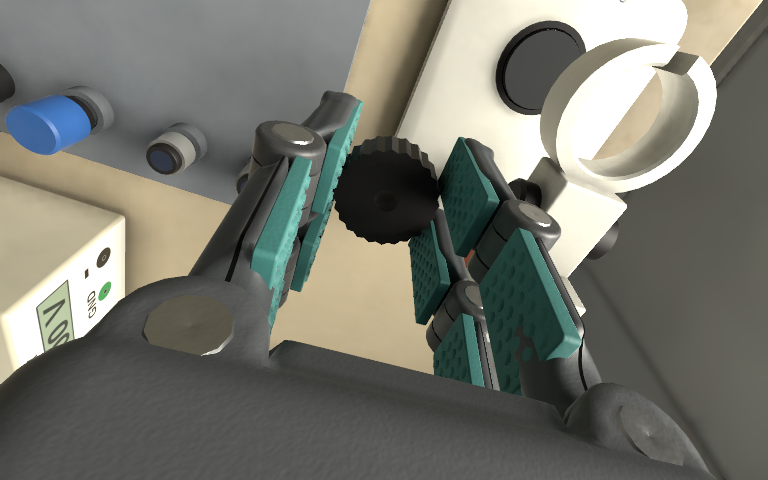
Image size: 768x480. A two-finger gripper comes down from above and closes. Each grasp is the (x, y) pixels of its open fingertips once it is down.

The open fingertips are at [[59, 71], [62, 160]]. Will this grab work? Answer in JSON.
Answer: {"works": true}

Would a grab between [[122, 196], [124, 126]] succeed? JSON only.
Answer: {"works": false, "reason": "misses"}

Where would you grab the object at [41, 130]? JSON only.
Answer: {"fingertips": [[32, 82], [89, 152]]}

